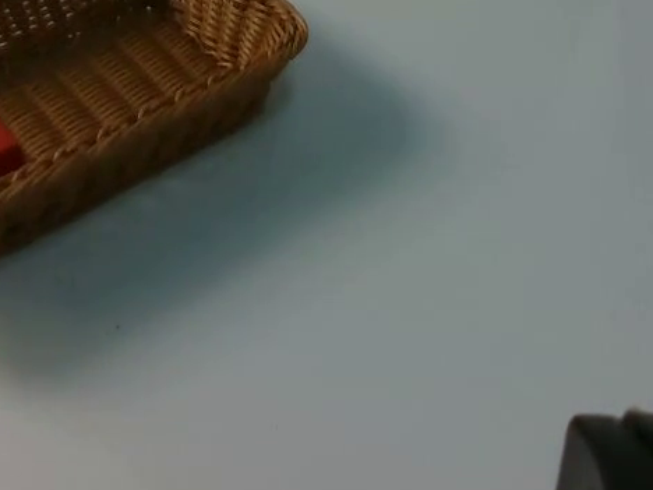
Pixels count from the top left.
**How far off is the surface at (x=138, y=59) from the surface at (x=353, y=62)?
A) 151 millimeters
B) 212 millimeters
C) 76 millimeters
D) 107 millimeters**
A)

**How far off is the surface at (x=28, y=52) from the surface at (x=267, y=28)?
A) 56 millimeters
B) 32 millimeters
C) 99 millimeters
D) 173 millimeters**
D)

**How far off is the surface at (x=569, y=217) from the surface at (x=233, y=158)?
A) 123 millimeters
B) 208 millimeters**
B)

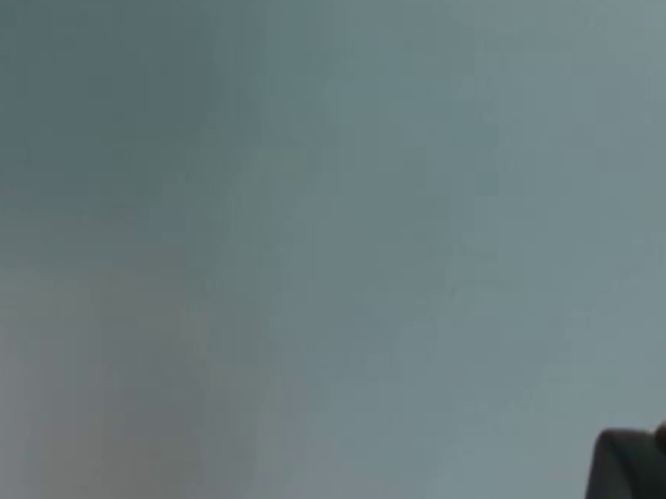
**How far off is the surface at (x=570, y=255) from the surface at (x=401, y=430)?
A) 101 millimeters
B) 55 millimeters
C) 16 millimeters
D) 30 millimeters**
A)

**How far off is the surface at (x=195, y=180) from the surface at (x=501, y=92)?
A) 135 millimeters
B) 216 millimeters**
A)

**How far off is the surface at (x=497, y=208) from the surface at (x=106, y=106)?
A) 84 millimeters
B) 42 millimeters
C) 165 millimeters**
C)

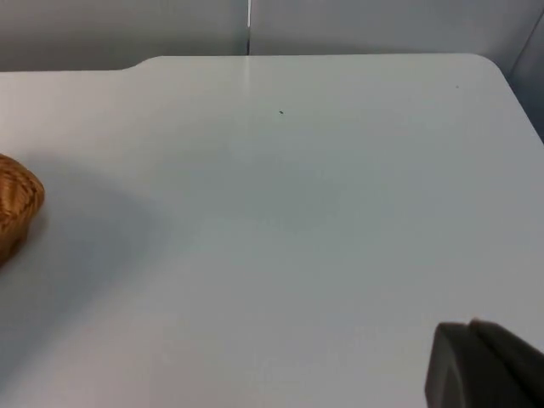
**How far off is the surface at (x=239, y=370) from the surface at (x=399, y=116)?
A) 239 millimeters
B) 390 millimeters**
B)

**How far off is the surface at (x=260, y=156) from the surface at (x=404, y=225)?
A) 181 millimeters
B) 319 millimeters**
A)

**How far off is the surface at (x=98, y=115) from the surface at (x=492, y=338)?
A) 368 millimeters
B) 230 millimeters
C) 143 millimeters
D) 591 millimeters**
D)

